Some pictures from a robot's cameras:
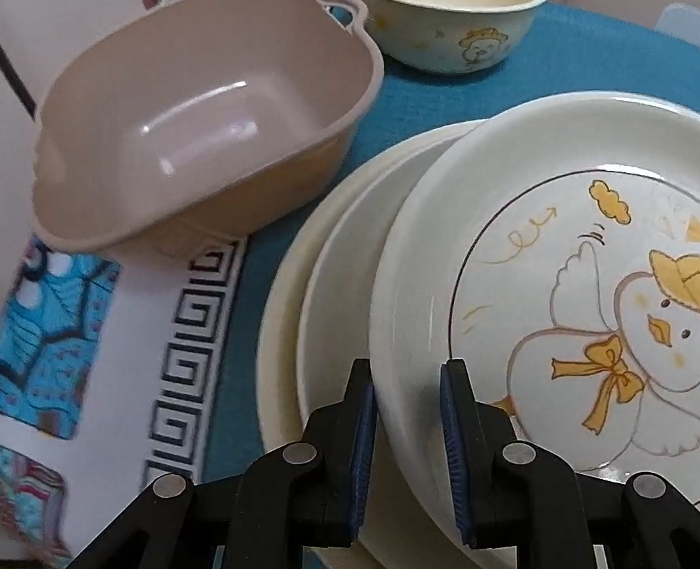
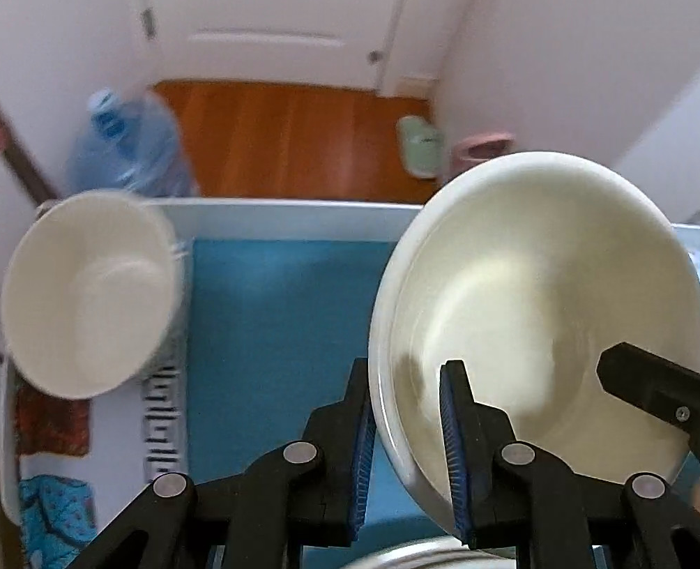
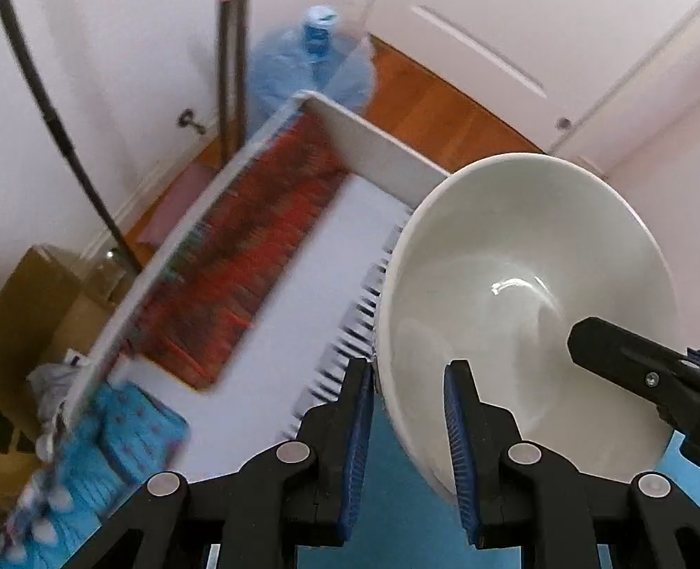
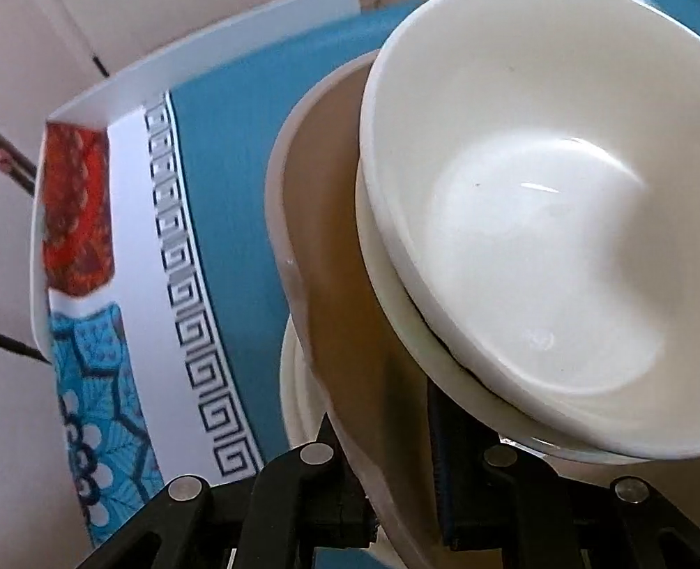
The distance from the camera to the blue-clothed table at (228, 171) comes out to 271 mm.
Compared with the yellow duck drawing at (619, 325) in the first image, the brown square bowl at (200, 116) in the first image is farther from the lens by 101 mm.
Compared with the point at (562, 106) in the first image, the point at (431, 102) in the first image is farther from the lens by 92 mm.
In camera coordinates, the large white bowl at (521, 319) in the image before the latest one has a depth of 160 mm.
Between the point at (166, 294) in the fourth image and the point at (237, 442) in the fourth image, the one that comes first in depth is the point at (237, 442) in the fourth image.
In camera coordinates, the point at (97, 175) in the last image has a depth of 287 mm.
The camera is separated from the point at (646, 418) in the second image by 118 mm.
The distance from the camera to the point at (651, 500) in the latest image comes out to 59 mm.
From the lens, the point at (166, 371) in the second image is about 237 mm away.
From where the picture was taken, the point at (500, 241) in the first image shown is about 148 mm away.
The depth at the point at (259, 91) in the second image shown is 1356 mm.
